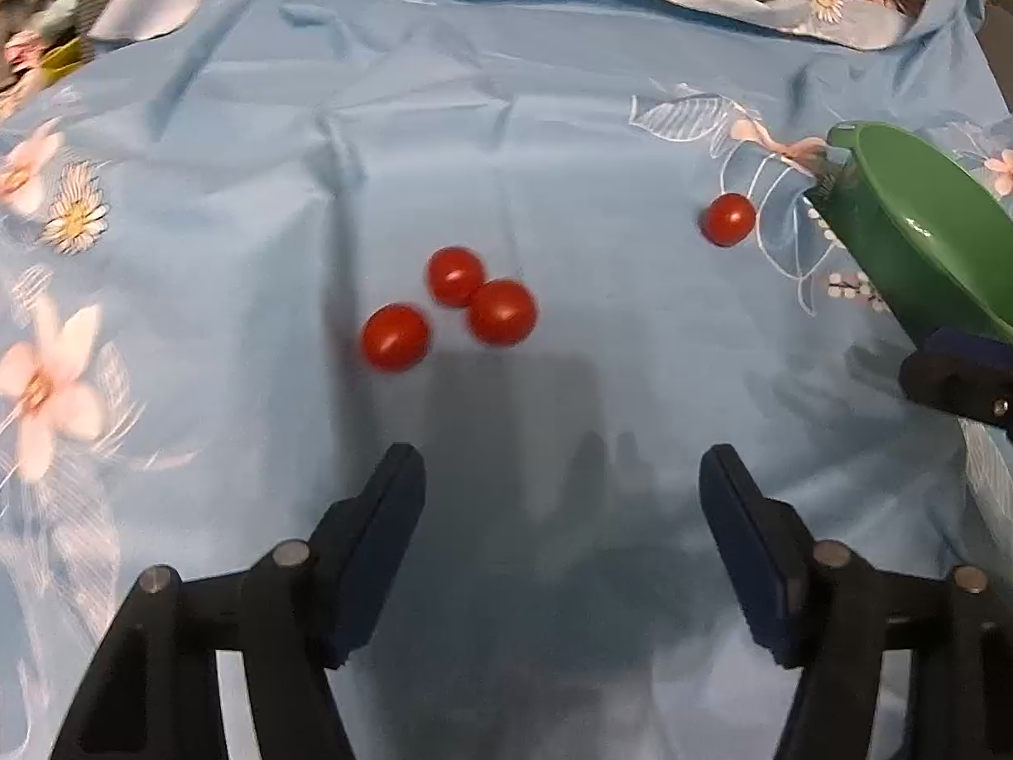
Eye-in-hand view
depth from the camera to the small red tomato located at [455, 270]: 21 cm
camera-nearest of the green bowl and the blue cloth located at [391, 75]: The blue cloth
